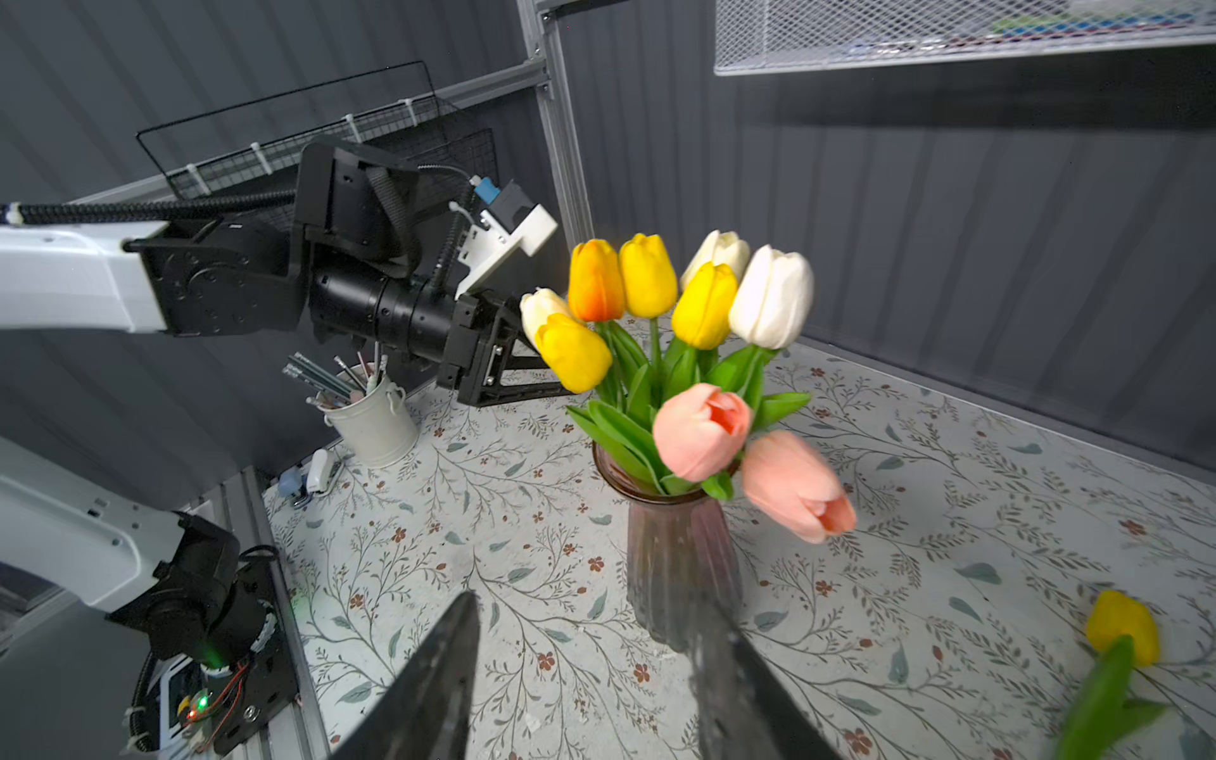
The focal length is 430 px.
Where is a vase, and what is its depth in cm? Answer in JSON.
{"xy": [681, 565], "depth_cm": 30.7}
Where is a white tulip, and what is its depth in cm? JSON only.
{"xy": [774, 299], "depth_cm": 19.6}
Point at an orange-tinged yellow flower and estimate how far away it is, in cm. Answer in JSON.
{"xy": [597, 289], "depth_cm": 23.8}
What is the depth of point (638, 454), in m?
0.249
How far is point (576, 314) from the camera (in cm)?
25.1
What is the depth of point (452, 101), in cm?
69.4
